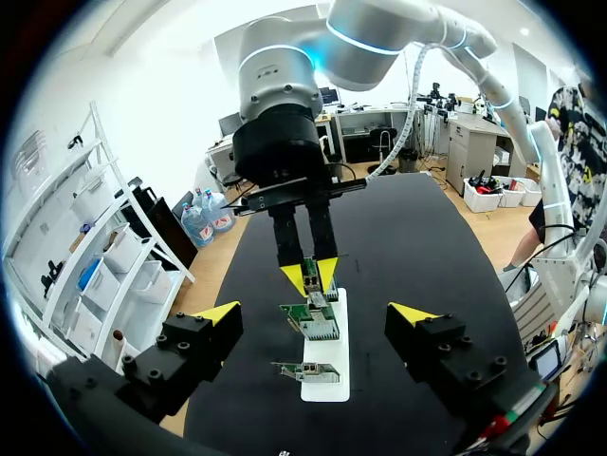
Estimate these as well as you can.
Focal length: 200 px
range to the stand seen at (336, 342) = 12.5in.
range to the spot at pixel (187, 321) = 3.0in.
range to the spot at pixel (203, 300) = 54.8in.
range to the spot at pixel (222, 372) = 11.7in.
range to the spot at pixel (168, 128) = 68.0in.
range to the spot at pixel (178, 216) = 74.2in.
